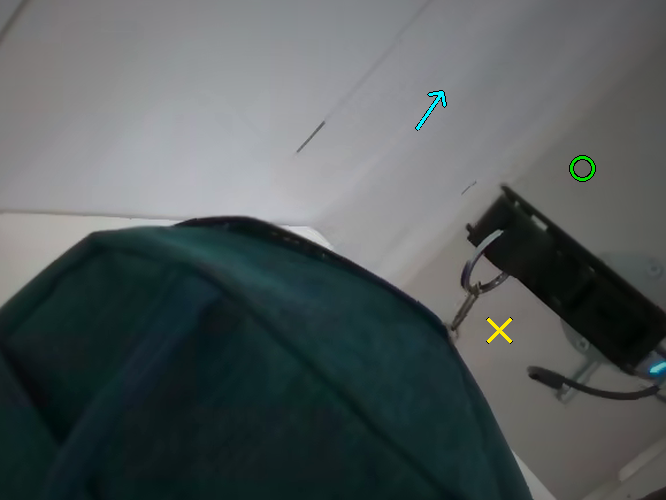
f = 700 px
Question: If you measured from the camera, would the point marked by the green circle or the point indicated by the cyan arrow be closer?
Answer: the point indicated by the cyan arrow

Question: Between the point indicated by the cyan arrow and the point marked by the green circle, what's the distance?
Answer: 0.88 m

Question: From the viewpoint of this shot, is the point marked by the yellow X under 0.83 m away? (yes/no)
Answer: no

